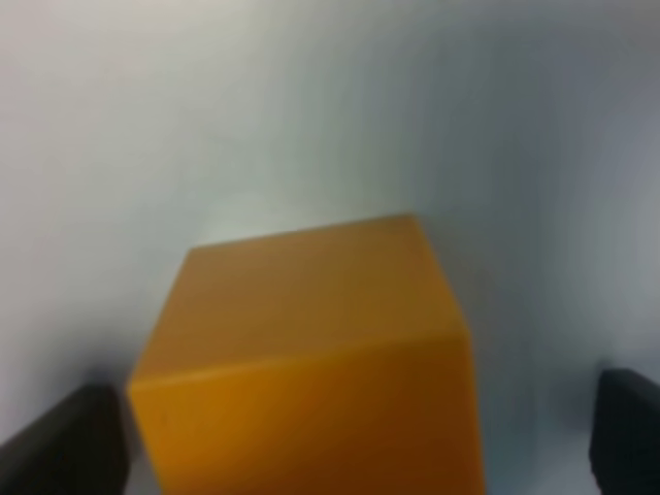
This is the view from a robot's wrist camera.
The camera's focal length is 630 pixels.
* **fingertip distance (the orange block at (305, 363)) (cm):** 4.2
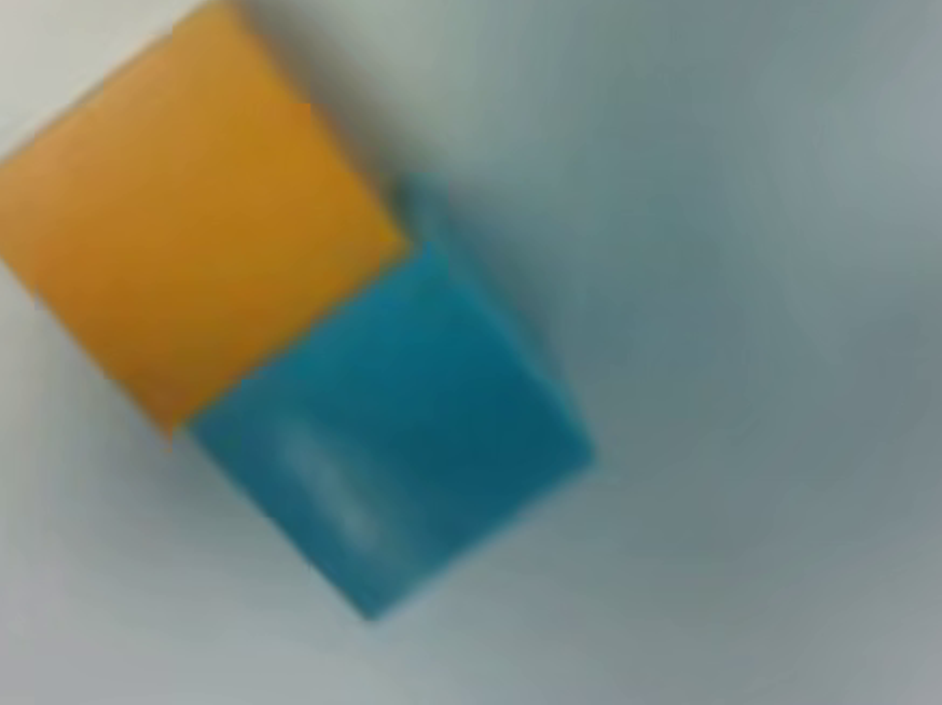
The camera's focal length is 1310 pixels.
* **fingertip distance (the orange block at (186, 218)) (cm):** 7.5
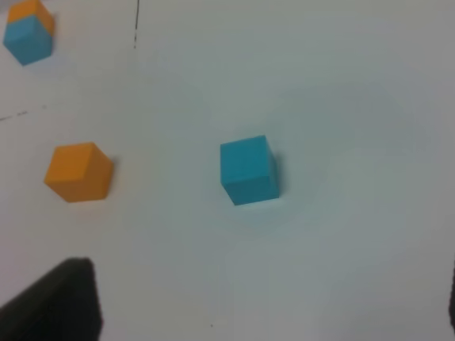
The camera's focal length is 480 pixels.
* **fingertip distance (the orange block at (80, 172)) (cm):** 33.3
